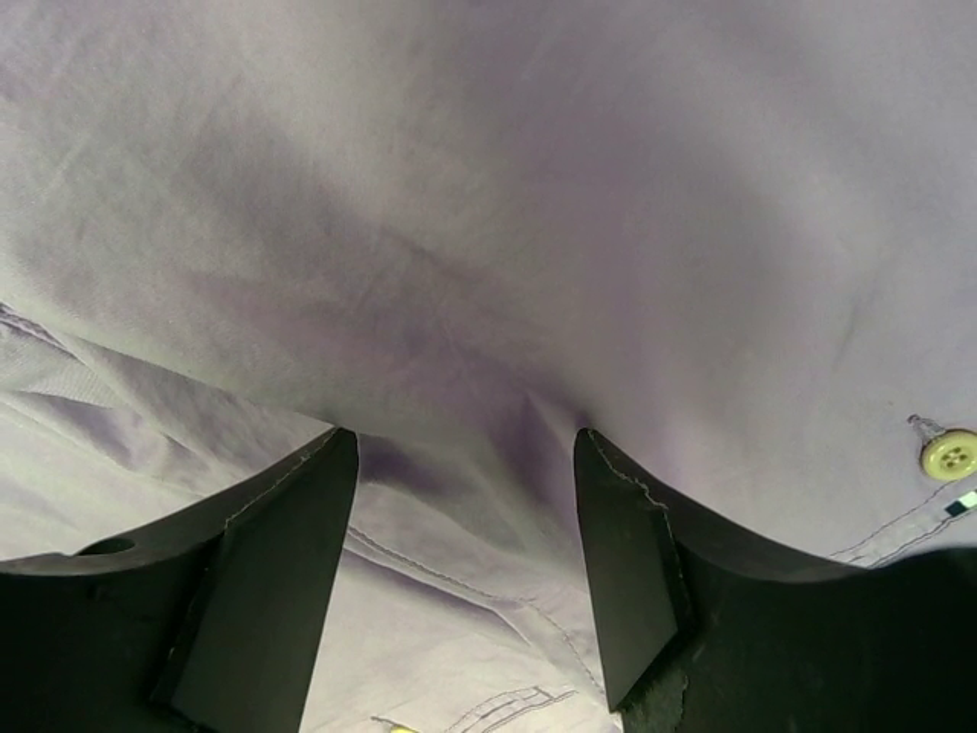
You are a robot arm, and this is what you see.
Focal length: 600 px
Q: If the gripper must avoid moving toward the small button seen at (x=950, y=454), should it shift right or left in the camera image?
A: Left.
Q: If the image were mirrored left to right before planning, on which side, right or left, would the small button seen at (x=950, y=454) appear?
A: Left.
